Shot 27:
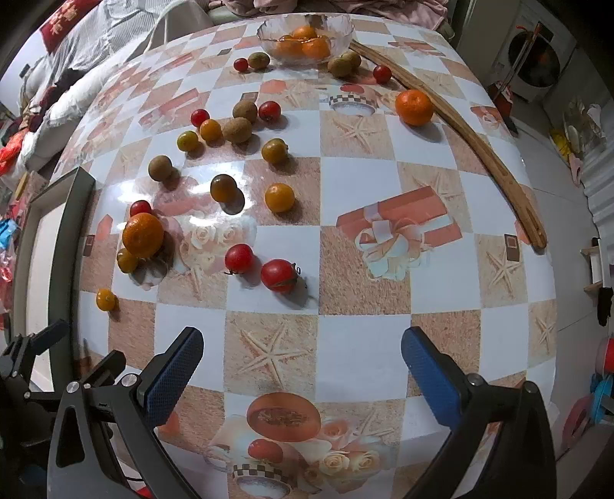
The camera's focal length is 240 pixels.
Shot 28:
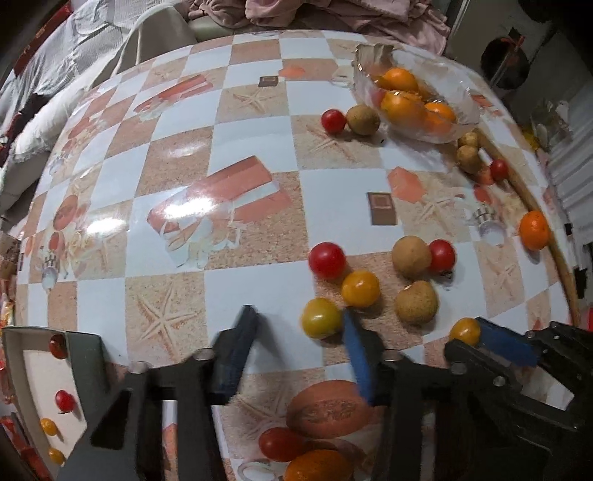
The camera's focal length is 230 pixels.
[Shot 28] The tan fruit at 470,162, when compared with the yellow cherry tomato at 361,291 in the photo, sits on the right.
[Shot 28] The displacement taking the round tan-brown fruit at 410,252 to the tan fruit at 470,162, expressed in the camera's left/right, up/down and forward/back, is 9 cm right, 8 cm up and 3 cm forward.
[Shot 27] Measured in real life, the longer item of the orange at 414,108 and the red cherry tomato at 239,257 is the orange.
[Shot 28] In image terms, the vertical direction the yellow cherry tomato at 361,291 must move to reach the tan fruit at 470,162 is up.
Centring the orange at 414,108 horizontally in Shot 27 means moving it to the left.
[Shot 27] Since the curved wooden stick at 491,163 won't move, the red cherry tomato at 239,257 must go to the right in the image to meet it.
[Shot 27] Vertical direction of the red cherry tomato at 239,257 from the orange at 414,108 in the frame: down
